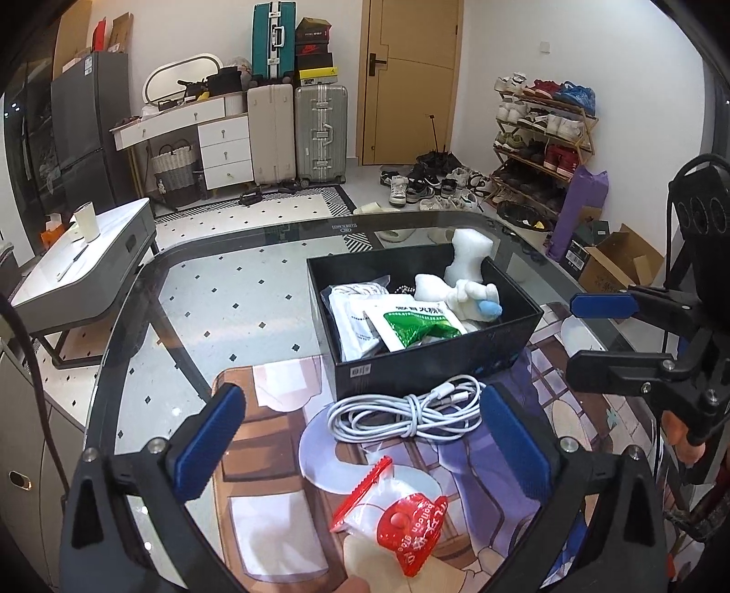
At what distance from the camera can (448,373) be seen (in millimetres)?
201

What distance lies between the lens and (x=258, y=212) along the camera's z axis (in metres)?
1.483

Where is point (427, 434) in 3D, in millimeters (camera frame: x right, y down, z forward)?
(48, 98, 190)

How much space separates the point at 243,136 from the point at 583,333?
6.283 feet

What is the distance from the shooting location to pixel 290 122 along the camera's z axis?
4.813 ft

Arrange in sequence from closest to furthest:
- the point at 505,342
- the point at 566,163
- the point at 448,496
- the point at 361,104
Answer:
the point at 448,496
the point at 505,342
the point at 566,163
the point at 361,104

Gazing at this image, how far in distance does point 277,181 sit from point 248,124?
0.465 meters

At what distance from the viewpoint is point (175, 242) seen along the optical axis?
4.075 ft

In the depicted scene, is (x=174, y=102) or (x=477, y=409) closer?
(x=477, y=409)

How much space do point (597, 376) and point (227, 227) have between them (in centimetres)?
156.4

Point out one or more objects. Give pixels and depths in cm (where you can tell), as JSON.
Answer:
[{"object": "printed mat", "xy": [283, 502], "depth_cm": 15.0}, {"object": "red-and-clear packet", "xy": [402, 525]}, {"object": "foam block", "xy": [470, 253], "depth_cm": 24.2}, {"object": "cardboard box", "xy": [616, 265]}, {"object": "white plush toy", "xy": [461, 292], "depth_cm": 23.4}, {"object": "grey side table", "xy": [82, 274]}]

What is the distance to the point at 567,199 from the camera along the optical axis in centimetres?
110.1

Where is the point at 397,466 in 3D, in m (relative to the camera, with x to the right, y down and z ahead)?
(0.024, 0.117, 0.175)

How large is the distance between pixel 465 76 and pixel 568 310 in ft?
8.314

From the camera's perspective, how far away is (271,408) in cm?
20.5

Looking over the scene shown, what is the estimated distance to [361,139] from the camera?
209.8 centimetres

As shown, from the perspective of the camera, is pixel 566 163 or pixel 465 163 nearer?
pixel 566 163

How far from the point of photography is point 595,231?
1007 mm
